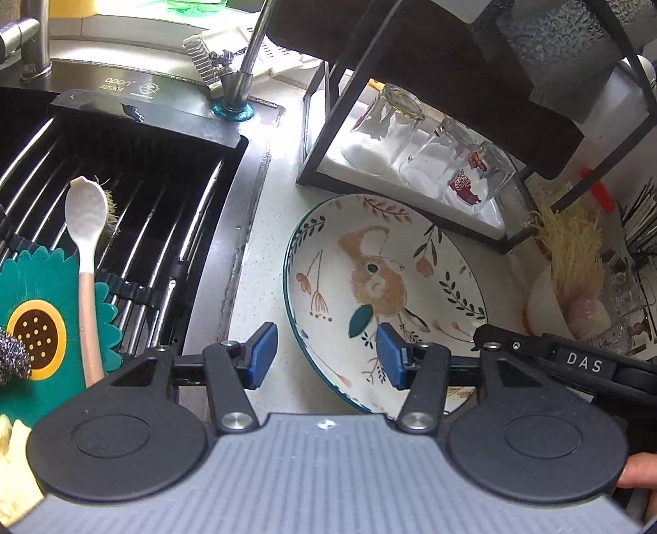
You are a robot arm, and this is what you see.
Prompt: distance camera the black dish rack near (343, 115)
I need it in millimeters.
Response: 211

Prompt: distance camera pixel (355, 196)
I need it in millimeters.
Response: 252

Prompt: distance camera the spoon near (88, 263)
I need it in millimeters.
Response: 208

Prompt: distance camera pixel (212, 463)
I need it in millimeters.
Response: 47

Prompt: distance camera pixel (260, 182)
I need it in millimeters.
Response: 260

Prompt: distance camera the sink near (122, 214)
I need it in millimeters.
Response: 265

